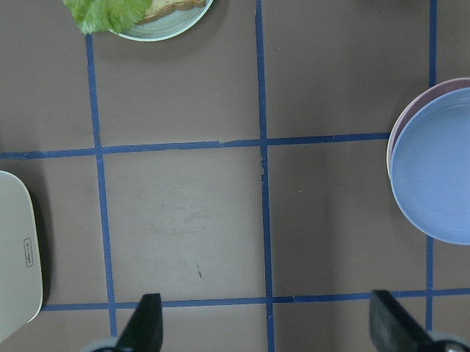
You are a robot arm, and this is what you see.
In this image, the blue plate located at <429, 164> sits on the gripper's right.
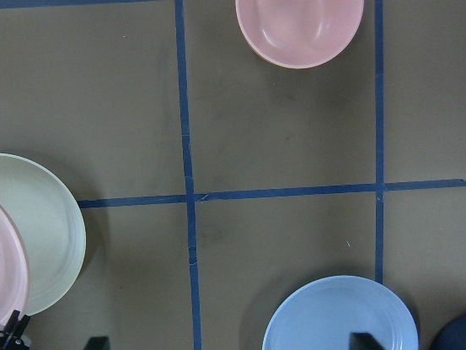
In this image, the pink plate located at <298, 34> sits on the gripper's right.
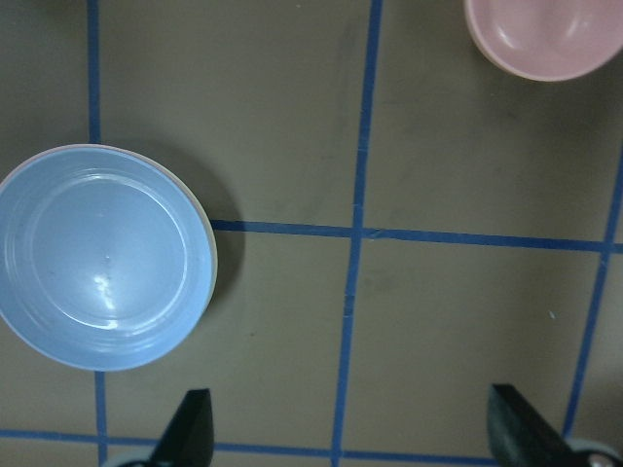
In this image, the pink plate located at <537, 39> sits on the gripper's right.
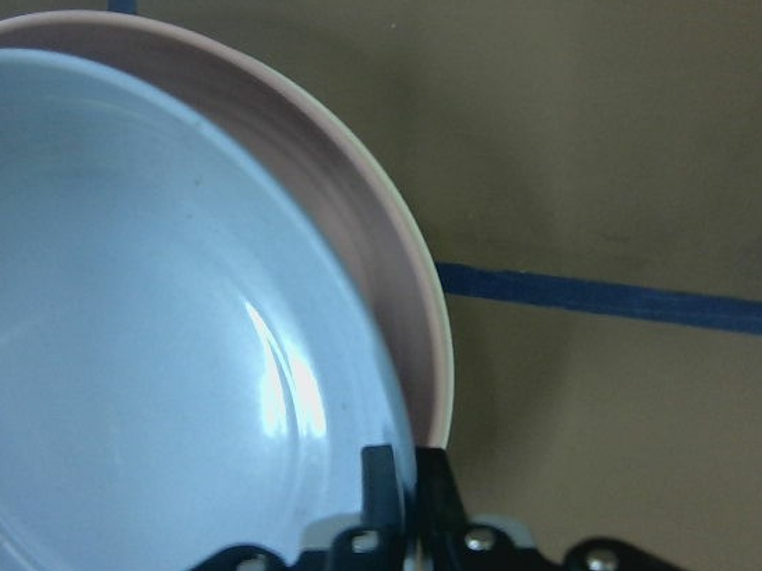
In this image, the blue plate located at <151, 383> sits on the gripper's left.
